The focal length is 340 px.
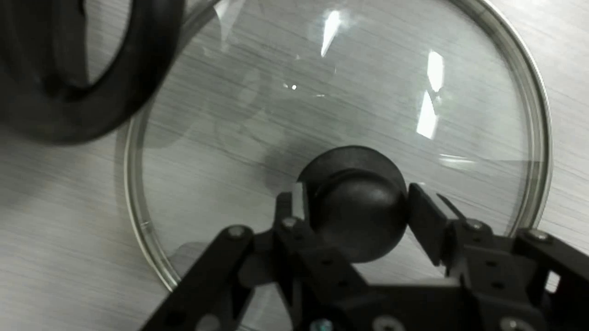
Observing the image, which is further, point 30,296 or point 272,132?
point 30,296

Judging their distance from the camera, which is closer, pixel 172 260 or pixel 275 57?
pixel 275 57

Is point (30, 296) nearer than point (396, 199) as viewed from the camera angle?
No

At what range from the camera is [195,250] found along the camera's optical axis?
214mm

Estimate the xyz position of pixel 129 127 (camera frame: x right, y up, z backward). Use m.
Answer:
(-0.094, 0.022, -0.191)

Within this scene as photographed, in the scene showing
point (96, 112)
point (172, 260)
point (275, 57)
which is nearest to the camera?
point (96, 112)

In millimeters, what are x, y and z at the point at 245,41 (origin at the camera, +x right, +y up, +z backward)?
(-27, 68, -184)

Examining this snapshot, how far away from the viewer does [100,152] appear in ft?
0.644

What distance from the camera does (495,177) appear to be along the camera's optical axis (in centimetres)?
20.8

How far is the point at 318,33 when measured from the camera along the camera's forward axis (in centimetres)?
18.4

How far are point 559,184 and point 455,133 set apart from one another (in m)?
0.077

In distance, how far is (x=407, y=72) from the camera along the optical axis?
7.50 inches

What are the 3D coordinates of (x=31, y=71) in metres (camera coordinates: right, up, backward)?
(-0.067, 0.024, -0.086)

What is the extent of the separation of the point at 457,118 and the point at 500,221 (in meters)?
0.075

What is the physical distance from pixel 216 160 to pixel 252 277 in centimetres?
10.1

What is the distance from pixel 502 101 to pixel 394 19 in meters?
0.080

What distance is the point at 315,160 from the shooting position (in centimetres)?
16.4

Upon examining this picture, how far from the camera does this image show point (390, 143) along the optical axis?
201 millimetres

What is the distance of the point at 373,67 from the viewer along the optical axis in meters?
0.189

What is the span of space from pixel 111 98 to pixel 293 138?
0.119 meters

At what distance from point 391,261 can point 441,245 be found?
0.093 m

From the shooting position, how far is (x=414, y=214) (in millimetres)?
159

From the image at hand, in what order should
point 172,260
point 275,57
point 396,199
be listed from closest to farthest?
1. point 396,199
2. point 275,57
3. point 172,260
